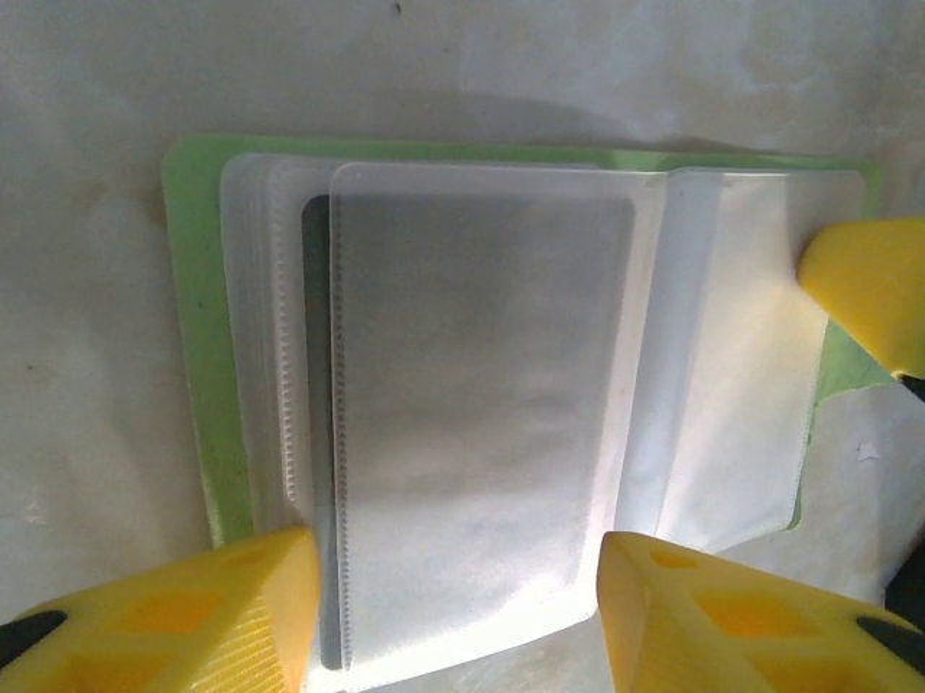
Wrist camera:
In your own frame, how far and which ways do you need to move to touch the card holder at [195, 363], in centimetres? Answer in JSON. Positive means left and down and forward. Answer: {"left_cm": 4.0, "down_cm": -3.3, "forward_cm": 0.6}
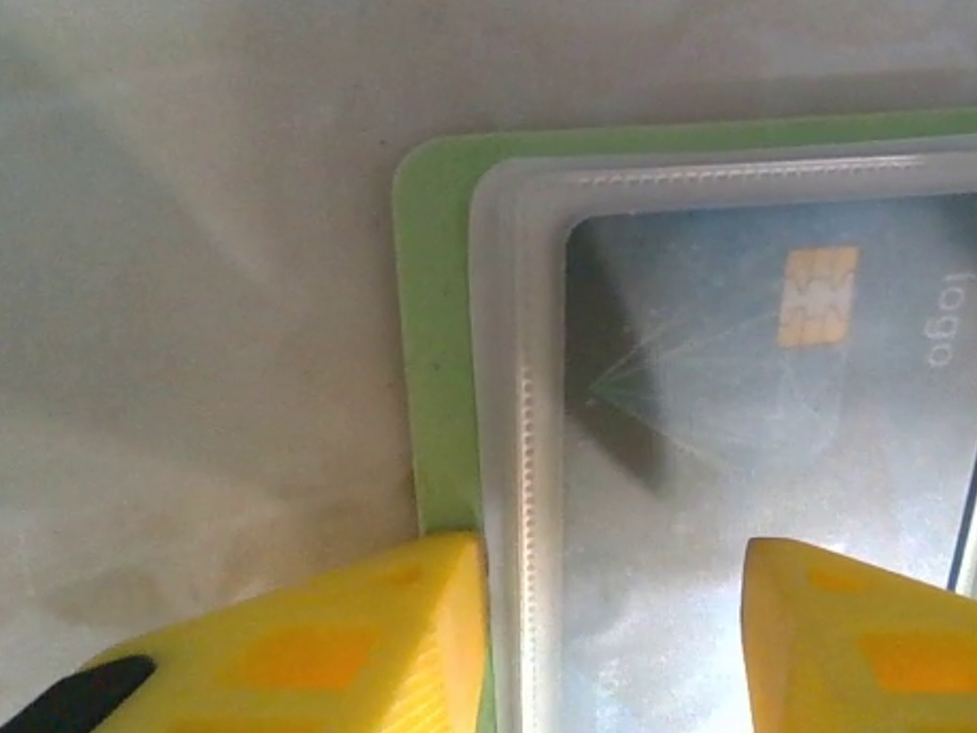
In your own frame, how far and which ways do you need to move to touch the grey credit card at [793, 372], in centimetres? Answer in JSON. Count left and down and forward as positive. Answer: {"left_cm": -2.1, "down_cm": -1.7, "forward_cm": 1.7}
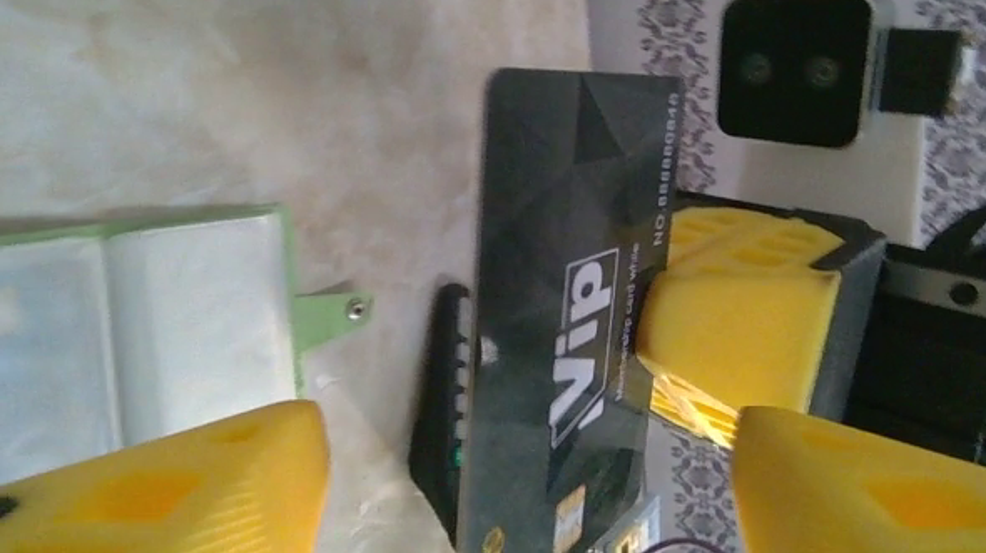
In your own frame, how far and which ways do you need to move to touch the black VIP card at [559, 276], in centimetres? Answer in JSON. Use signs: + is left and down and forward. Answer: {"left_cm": -0.4, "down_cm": -2.0, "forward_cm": 1.1}
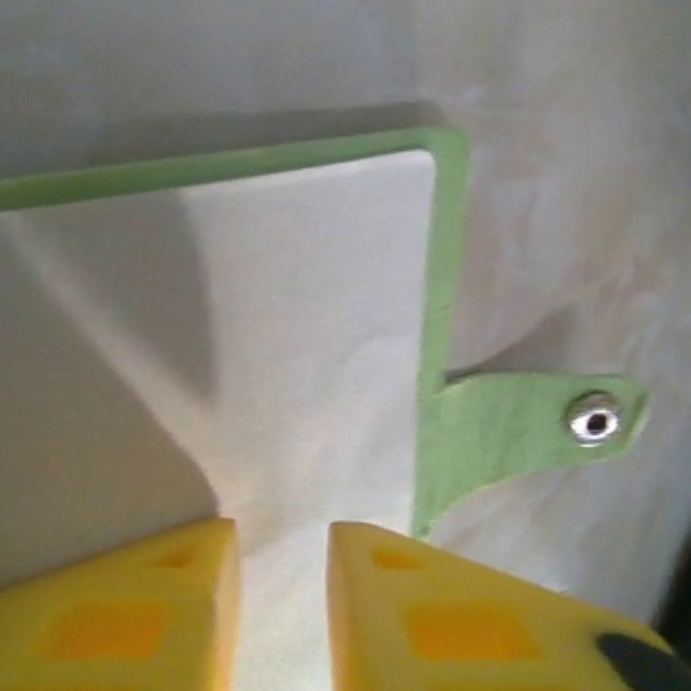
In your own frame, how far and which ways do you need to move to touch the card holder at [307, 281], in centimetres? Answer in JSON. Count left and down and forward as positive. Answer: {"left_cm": -0.3, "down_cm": -3.2, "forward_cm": 1.5}
